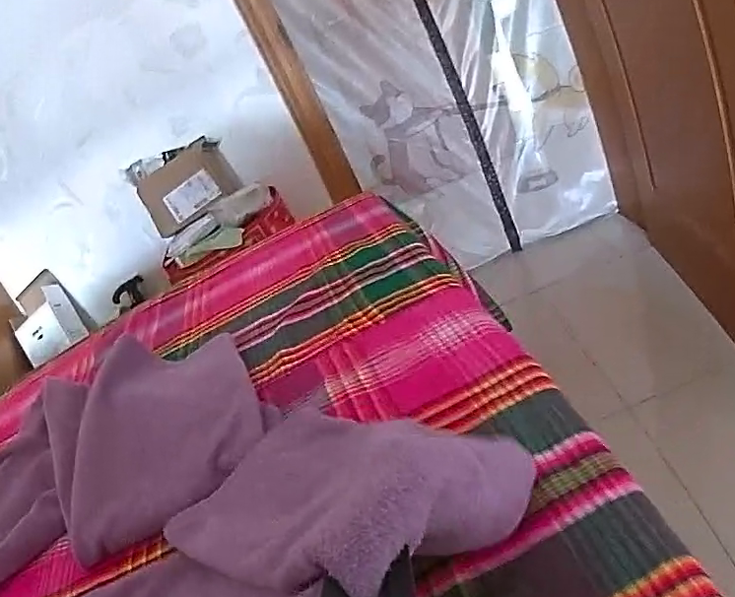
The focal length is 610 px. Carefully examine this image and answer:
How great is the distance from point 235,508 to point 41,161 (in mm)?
1501

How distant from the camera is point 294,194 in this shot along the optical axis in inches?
61.02

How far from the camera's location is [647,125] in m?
1.35

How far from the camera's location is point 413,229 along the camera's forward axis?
1.768ft

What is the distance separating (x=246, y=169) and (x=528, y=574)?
1.43 m

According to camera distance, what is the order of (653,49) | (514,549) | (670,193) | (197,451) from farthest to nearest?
(670,193) → (653,49) → (197,451) → (514,549)

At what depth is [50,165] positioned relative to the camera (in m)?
1.43

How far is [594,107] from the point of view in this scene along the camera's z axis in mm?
1751

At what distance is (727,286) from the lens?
1.16 meters

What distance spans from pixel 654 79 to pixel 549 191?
74.3 cm

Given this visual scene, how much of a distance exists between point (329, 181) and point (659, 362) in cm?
91.9

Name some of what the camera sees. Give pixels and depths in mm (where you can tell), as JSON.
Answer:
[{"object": "fuzzy purple garment", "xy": [356, 491]}, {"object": "open wooden door", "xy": [670, 35], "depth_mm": 990}]

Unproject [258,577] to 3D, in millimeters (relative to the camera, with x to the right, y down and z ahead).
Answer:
(-43, 108, 216)

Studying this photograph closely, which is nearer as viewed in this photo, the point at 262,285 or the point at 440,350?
the point at 440,350

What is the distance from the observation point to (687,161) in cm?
117.8

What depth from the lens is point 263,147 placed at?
1492 mm

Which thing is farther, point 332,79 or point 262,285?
point 332,79

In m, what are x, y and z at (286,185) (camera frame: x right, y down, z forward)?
(-0.207, -0.294, 1.539)
